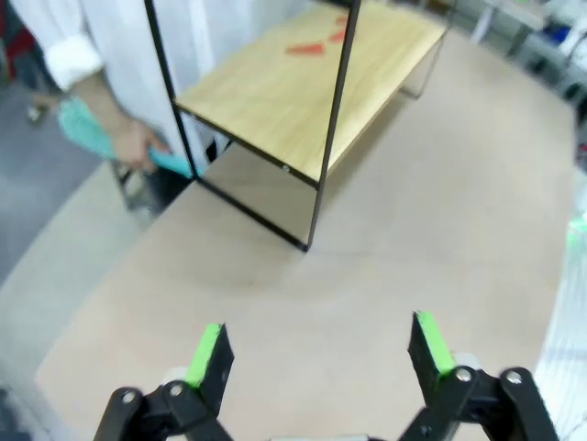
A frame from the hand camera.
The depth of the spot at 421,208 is 48.9 cm.
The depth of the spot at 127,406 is 8.4 cm.
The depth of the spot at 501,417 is 7.5 cm.
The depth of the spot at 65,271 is 129.1 cm.
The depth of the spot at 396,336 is 39.8 cm.
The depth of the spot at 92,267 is 130.7 cm.
